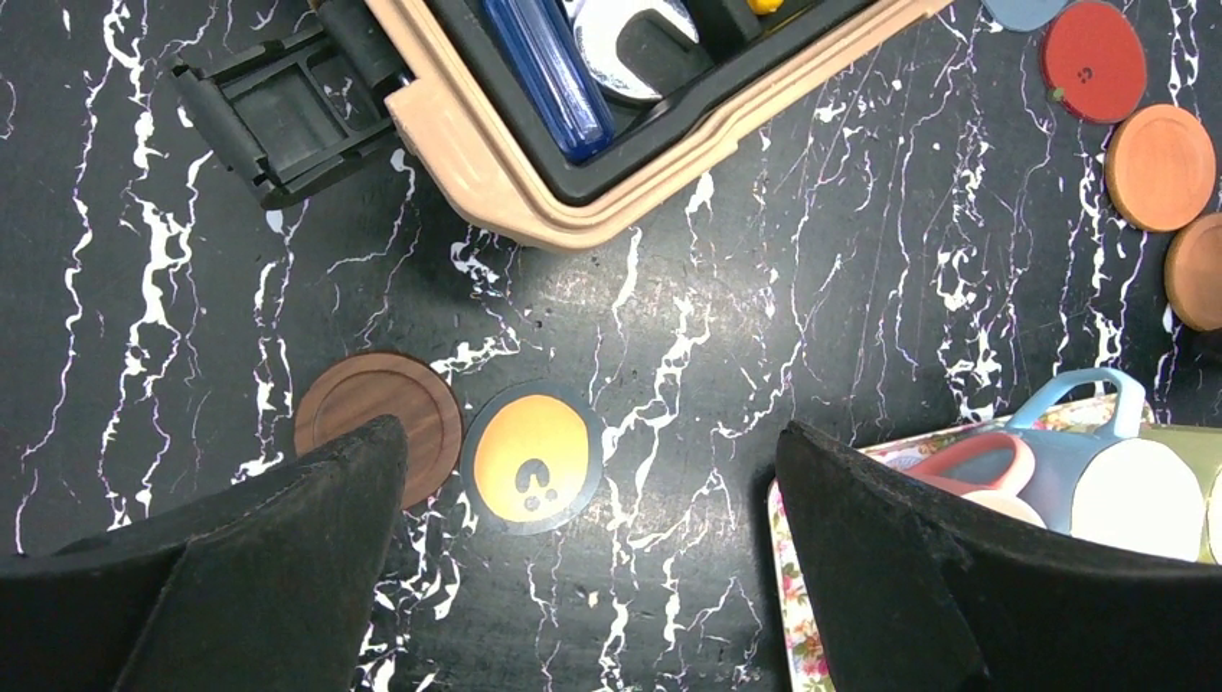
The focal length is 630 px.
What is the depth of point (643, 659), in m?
0.383
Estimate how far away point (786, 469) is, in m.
0.143
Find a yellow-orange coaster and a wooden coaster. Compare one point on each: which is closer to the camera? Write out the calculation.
Yellow-orange coaster: pixel (532, 447), depth ≈ 36.4 cm
Wooden coaster: pixel (1160, 166), depth ≈ 44.0 cm
Depths: 36.4 < 44.0
Closer to the camera: yellow-orange coaster
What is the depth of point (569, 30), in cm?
22.4
